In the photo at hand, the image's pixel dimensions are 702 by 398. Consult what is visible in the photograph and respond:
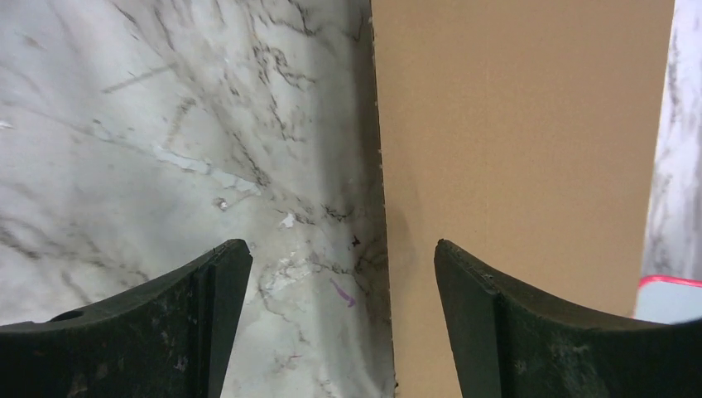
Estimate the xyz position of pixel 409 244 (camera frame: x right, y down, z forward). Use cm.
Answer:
(2.8, 2.1, 17.8)

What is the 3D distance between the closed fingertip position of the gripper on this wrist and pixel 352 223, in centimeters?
7.1

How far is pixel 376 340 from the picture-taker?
0.805ft

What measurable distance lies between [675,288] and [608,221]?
229 millimetres

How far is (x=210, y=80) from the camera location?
6.64 inches

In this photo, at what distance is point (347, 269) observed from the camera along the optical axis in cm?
22.4

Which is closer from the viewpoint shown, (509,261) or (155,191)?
(155,191)

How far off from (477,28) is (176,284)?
0.167 meters

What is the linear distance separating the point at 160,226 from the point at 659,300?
1.557ft

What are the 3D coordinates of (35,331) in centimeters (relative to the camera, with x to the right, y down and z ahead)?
(-4.7, 1.9, 5.2)

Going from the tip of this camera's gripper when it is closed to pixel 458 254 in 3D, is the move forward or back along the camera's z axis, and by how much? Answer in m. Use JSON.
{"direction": "back", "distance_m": 0.031}

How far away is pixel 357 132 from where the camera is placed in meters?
0.211

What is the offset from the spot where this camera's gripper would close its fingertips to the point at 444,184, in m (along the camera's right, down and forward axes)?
(0.051, -0.027, 0.029)

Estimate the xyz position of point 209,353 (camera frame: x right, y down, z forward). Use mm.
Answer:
(-43, 46, 108)

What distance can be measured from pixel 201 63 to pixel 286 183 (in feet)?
0.232

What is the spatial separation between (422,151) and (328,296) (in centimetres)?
10.7

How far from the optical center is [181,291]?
0.091 meters

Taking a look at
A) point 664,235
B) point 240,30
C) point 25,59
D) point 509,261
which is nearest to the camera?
point 25,59

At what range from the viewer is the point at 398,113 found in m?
0.163

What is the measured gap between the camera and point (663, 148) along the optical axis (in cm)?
40.6

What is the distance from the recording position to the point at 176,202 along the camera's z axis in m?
0.171

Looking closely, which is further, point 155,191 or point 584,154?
point 584,154

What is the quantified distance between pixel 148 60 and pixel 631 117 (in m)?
0.279

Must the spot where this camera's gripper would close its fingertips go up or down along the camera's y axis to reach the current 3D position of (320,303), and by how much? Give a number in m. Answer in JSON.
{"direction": "down", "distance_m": 0.043}

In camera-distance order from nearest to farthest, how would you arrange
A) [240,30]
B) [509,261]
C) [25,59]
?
[25,59], [240,30], [509,261]

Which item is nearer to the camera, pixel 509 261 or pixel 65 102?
pixel 65 102

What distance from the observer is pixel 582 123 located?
21.1cm
